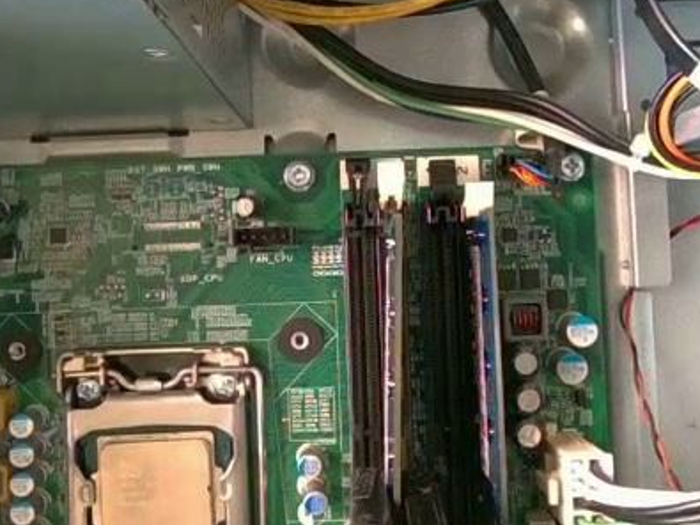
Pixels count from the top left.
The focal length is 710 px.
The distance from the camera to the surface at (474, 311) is 17 cm.
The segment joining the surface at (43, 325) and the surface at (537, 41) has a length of 16 cm.
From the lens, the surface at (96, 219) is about 19 cm away.
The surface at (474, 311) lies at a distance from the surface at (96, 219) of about 10 cm.
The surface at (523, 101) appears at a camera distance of 18 cm.
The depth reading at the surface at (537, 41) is 20 cm.
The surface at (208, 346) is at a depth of 19 cm.
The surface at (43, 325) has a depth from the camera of 19 cm.
